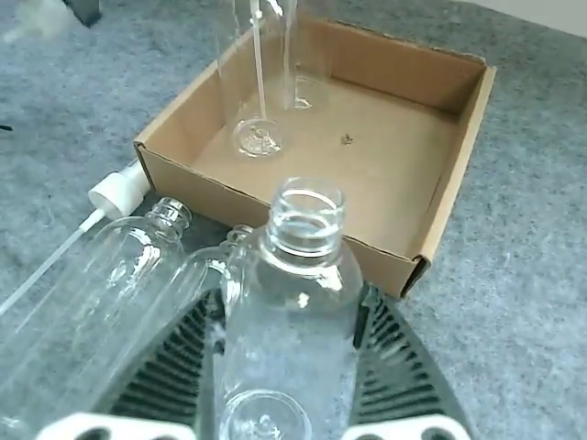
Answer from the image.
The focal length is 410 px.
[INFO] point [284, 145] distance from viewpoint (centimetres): 26.5
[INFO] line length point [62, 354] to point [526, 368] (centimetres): 21.0
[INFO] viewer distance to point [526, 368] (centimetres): 18.9
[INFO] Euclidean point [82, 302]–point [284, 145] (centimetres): 14.4
